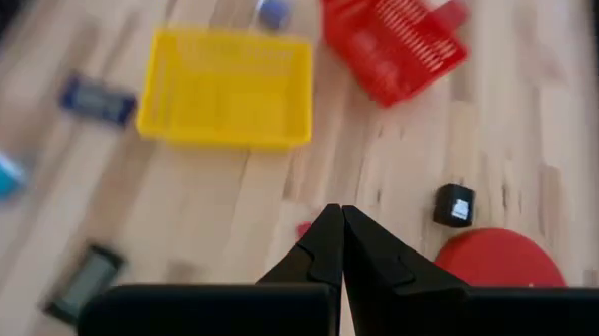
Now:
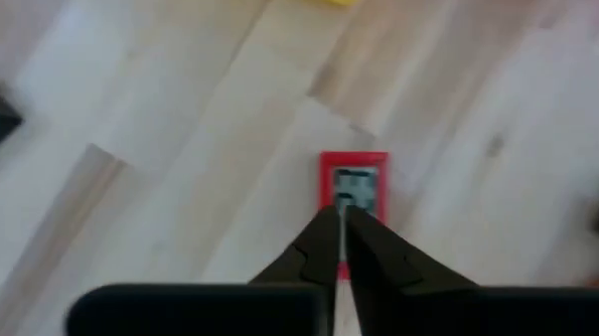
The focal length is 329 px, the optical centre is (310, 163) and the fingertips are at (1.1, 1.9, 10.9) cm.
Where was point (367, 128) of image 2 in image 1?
[315, 206]
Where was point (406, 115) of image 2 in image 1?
[332, 194]
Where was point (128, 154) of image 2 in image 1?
[194, 257]
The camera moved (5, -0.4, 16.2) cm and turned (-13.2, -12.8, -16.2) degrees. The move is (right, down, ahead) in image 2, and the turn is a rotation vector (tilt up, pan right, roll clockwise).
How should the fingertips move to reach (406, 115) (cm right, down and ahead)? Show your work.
Same point in image 1: (332, 194)
Lens distortion: small
Without the rotation = (332, 194) rotated by (13.2, 12.8, 16.2) degrees = (409, 134)
Parallax in y = 134 - 115 = 19 px
Pixels from centre = 134 - 163 = -29 px
Depth = (focal length * move down - pixels from centre * move ahead) / parallax = (329 * (-0.4) - (-29) * 16.2) / 19 = (-131.6 - (-469.8)) / 19 = 338.2 / 19 = 17.8 cm
Right of the camera = (x - centre x) * depth / focal length = (406 - 310) * 17.8 / 329 = 5.2 cm
Down from the camera = (y - centre y) * depth / focal length = (115 - 163) * 17.8 / 329 = -2.6 cm
Offset = (right, down, depth) - fingertips = (5.2, -2.6, 17.8) - (1.1, 1.9, 10.9) = (4.1, -4.5, 6.9) cm
Between the fingers? no
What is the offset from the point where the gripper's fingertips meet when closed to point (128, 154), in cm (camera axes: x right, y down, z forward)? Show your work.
Same point in image 1: (194, 257)
Lens distortion: small
Without the rotation = (194, 257) rotated by (13.2, 12.8, 16.2) degrees = (264, 154)
Parallax in x = 264 - 128 = 136 px
Pixels from centre = 264 - 310 = -46 px
Depth = (focal length * move right - pixels from centre * move ahead) / parallax = (329 * 5 - (-46) * 16.2) / 136 = (1645 - (-745.2)) / 136 = 2390.2 / 136 = 17.6 cm
Right of the camera = (x - centre x) * depth / focal length = (128 - 310) * 17.6 / 329 = -9.7 cm
Down from the camera = (y - centre y) * depth / focal length = (154 - 163) * 17.6 / 329 = -0.5 cm
Offset = (right, down, depth) - fingertips = (-9.7, -0.5, 17.6) - (1.1, 1.9, 10.9) = (-10.8, -2.4, 6.7) cm
Between the fingers? no
